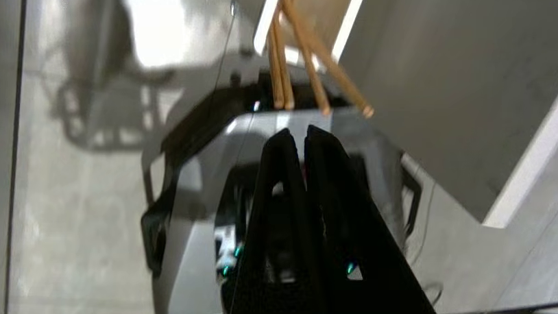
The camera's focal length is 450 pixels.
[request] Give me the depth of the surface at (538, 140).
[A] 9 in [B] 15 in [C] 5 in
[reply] [A]
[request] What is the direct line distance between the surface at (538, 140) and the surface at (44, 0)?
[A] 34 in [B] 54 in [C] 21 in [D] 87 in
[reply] [A]
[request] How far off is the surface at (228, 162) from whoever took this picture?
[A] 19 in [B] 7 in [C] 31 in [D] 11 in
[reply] [C]
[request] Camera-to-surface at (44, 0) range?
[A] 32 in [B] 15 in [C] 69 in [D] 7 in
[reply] [A]
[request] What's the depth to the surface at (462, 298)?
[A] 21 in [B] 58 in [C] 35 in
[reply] [B]
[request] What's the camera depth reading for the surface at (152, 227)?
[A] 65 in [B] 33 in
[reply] [B]
